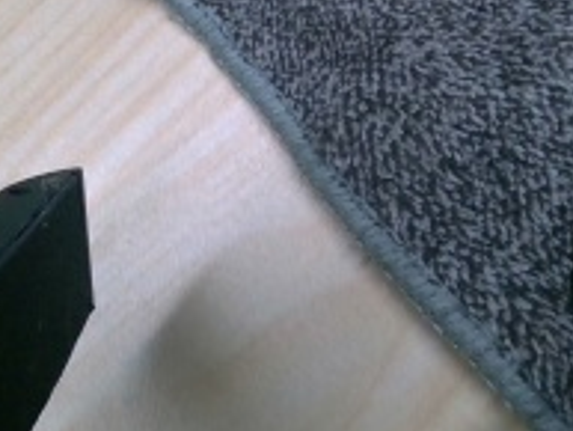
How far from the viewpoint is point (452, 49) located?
114mm

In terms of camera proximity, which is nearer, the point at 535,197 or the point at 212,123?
the point at 535,197

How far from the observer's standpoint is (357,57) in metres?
0.125

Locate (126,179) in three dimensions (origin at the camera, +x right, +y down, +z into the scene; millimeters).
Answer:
(-32, -7, 128)

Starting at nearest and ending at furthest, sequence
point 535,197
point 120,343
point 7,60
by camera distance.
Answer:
1. point 535,197
2. point 120,343
3. point 7,60

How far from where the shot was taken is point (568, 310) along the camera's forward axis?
0.093 metres

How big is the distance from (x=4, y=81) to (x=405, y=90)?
0.287ft

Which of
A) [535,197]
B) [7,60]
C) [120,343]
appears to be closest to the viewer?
[535,197]

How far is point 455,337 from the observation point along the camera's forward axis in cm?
10.7

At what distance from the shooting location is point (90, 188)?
5.06 inches

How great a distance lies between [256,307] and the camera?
11.5cm

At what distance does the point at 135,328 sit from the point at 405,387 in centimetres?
4.9

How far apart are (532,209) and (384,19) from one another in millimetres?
52

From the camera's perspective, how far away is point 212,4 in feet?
0.445

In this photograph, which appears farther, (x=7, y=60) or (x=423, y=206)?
(x=7, y=60)

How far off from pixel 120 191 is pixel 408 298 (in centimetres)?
5.9

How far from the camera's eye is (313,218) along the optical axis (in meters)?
0.118

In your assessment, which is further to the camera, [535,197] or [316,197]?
[316,197]

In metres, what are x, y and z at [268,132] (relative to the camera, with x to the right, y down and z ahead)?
(-0.003, -0.016, 0.125)

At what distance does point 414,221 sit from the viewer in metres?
0.114

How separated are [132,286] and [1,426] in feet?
0.162

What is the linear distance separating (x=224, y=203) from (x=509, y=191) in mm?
52

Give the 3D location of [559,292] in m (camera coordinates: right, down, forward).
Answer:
(0.039, 0.011, 0.094)
